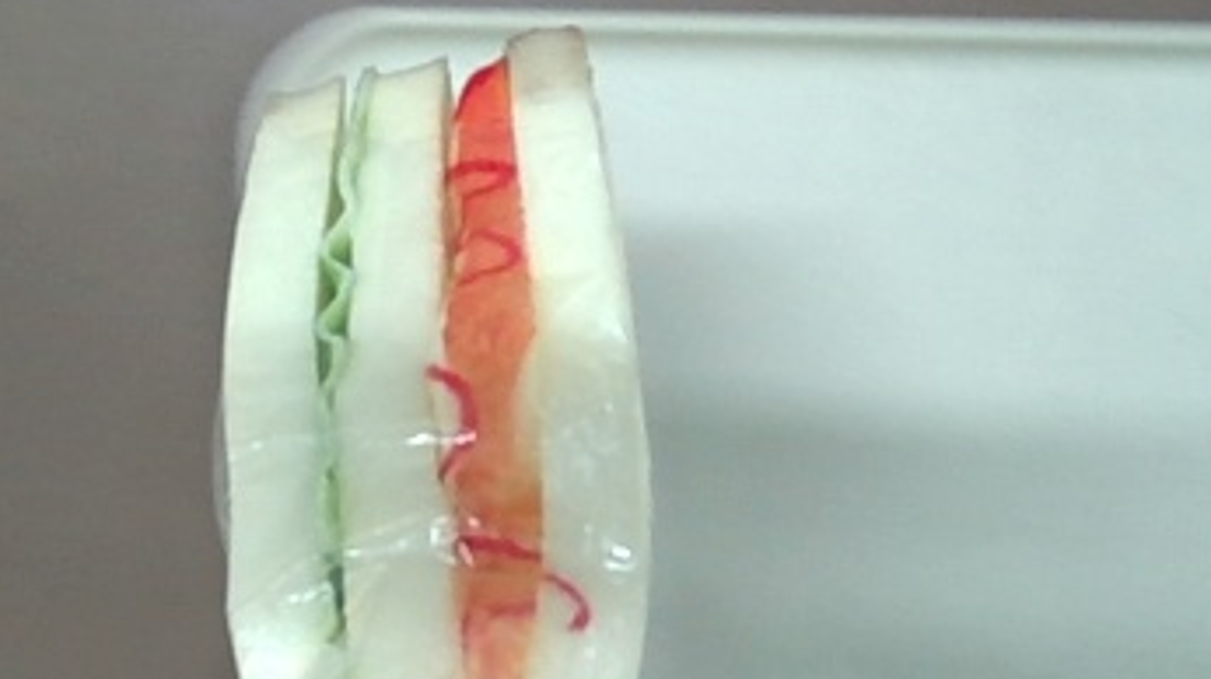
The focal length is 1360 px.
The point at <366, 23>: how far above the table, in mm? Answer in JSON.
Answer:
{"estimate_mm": 0}
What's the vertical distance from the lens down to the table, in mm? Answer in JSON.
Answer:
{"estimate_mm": 338}
